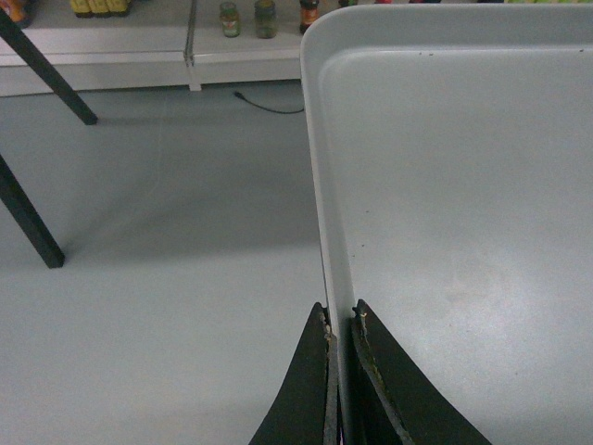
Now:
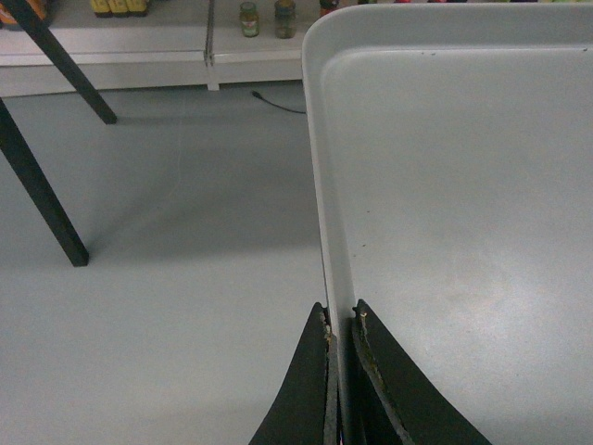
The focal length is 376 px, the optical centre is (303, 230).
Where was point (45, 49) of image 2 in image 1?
[19, 50]
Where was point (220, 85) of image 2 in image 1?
[202, 86]
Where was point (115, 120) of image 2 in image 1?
[94, 121]
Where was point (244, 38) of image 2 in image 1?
[224, 38]
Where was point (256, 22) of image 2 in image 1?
[236, 22]
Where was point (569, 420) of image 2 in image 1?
moved
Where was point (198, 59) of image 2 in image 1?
[179, 60]
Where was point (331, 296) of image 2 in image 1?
on the gripper
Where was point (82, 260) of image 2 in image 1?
[58, 262]
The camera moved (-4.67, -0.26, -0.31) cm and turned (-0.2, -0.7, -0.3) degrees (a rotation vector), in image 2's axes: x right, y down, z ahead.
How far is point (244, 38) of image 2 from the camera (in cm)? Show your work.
Match in image 1: (224, 38)
Lens distortion: small
With the camera's turn undone = (224, 38) rotated by (0.2, 0.7, 0.3) degrees = (230, 36)
Shift in x = 230 − 244 = -14 px
Pixels from centre = 230 − 303 = -73 px
Depth = (focal length × move right − pixels from centre × move ahead) / shift = (376 × (-4.67) − (-73) × (-0.31)) / (-14) = (-1755.92 − 22.63) / (-14) = -1778.55 / (-14) = 127.0 cm
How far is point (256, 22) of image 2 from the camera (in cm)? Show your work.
Match in image 1: (236, 22)
Lens distortion: small
With the camera's turn undone = (236, 22) rotated by (0.2, 0.7, 0.3) degrees = (242, 20)
Shift in x = 242 − 256 = -14 px
Pixels from centre = 242 − 303 = -61 px
Depth = (focal length × move right − pixels from centre × move ahead) / shift = (376 × (-4.67) − (-61) × (-0.31)) / (-14) = (-1755.92 − 18.91) / (-14) = -1774.83 / (-14) = 126.8 cm
